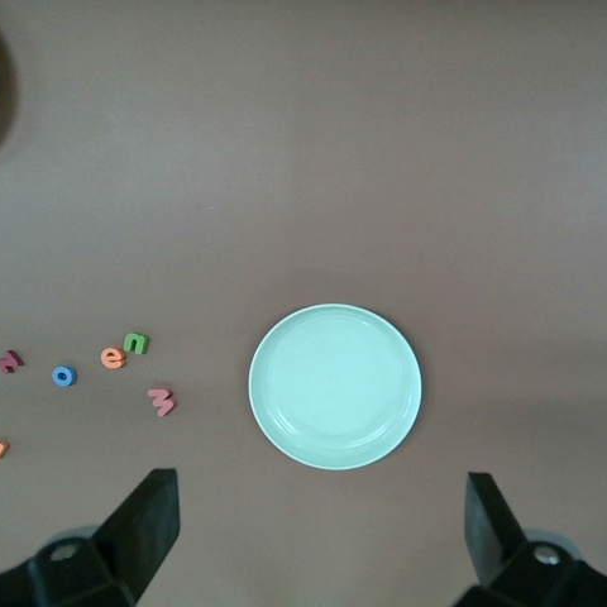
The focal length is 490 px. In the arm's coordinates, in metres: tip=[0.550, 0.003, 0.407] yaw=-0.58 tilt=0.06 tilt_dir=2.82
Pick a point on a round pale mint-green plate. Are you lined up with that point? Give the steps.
Round pale mint-green plate: pixel (334, 376)
Where the gripper would land: (365, 313)
Error right in the image ≈ -0.038 m
Error up in the image ≈ -0.077 m
Image right, in the arm's axes = (cos(yaw), sin(yaw)) = (cos(-0.58), sin(-0.58)) = (0.836, -0.548)
Image up, in the arm's axes = (-sin(yaw), cos(yaw)) = (0.548, 0.836)
Move = error right · image right + error up · image up = -0.038 · (0.836, -0.548) + (-0.077) · (0.548, 0.836) = (-0.074, -0.044) m
New position = tip + move = (0.550, 0.003) + (-0.074, -0.044) = (0.476, -0.041) m
Length of the move = √((-0.074)² + (-0.044)²) = 0.086 m
Lined up (within 0.02 m)? 0.086 ≥ 0.02, so no
